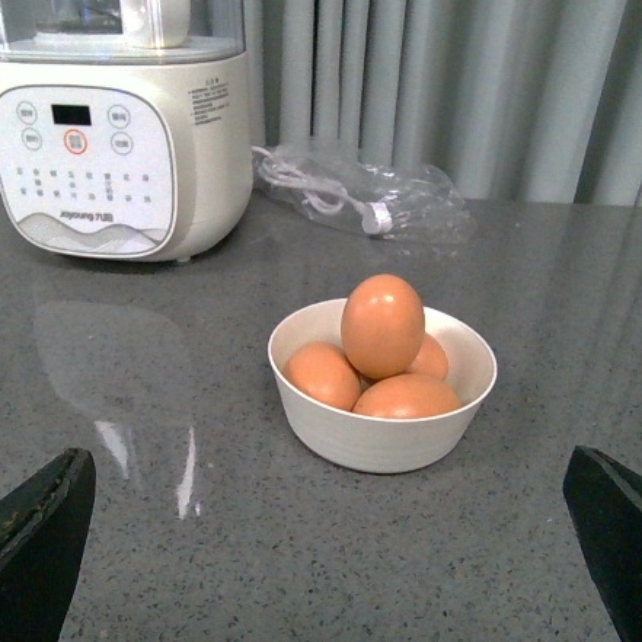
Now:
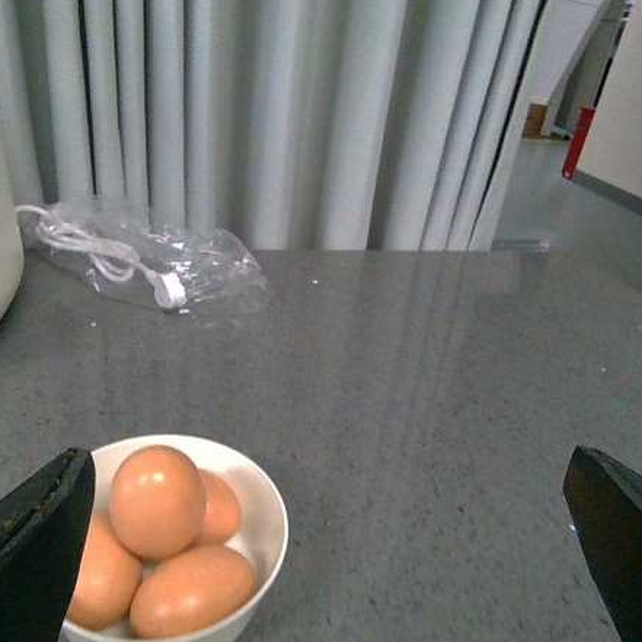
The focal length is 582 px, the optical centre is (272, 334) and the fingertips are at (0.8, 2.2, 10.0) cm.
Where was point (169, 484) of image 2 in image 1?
[398, 307]
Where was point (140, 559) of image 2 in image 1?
[362, 378]
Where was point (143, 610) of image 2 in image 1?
[364, 406]
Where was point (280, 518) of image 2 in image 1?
[488, 367]
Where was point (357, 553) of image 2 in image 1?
[557, 425]
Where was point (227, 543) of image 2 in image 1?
[437, 380]
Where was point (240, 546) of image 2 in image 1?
[448, 388]
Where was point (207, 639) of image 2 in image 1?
[420, 428]
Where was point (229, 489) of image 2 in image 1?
[439, 346]
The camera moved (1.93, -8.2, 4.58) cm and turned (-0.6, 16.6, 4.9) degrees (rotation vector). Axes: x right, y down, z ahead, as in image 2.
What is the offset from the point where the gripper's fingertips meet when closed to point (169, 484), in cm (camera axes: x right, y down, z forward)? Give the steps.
In image 1: (398, 307)
Lens distortion: small
Corrected for the turn = (398, 307) rotated by (0.6, -16.6, -4.9) degrees = (225, 298)
Disparity in y = 298 - 484 = -186 px
Pixels from centre = 298 - 334 = -36 px
Depth = (focal length × move down - pixels from centre × move ahead) / disparity = (582 × (-8.2) - (-36) × 4.58) / (-186) = (-4772.4 - (-164.88)) / (-186) = -4607.52 / (-186) = 24.8 cm
Right of the camera = (x - centre x) × depth / focal length = (169 - 272) × 24.8 / 582 = -4.4 cm
Down from the camera = (y - centre y) × depth / focal length = (484 - 334) × 24.8 / 582 = 6.4 cm
From the fingertips = (right, down, depth) - fingertips = (-4.4, 6.4, 24.8) - (0.8, 2.2, 10.0) = (-5.2, 4.2, 14.8) cm
Would closing now pinch that exact spot? no
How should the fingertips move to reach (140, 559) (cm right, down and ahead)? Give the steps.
In image 1: (362, 378)
Lens distortion: small
Corrected for the turn = (362, 378) rotated by (0.6, -16.6, -4.9) degrees = (196, 371)
Disparity in y = 371 - 559 = -188 px
Pixels from centre = 371 - 334 = 37 px
Depth = (focal length × move down - pixels from centre × move ahead) / disparity = (582 × (-8.2) - 37 × 4.58) / (-188) = (-4772.4 - 169.46) / (-188) = -4941.86 / (-188) = 26.3 cm
Right of the camera = (x - centre x) × depth / focal length = (140 - 272) × 26.3 / 582 = -6.0 cm
Down from the camera = (y - centre y) × depth / focal length = (559 - 334) × 26.3 / 582 = 10.2 cm
From the fingertips = (right, down, depth) - fingertips = (-6.0, 10.2, 26.3) - (0.8, 2.2, 10.0) = (-6.8, 8.0, 16.3) cm
Would closing now pinch that exact spot? no
